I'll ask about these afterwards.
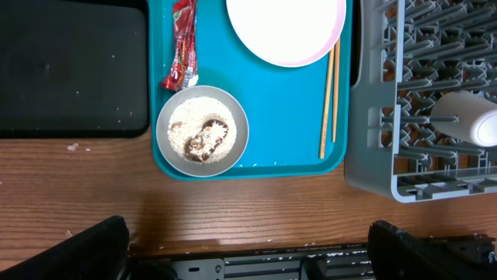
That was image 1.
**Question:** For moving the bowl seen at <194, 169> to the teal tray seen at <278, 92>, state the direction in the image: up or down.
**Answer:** up

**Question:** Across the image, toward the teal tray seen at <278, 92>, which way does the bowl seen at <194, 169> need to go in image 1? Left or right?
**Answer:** right

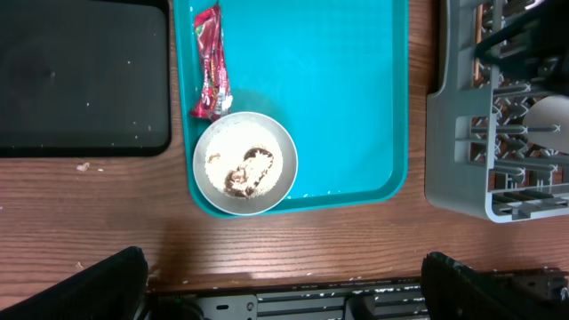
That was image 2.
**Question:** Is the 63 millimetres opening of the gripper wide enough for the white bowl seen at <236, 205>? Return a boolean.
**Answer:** False

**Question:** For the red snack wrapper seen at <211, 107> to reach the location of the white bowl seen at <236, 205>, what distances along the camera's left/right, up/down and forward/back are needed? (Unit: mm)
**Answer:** right by 24, down by 115, forward by 19

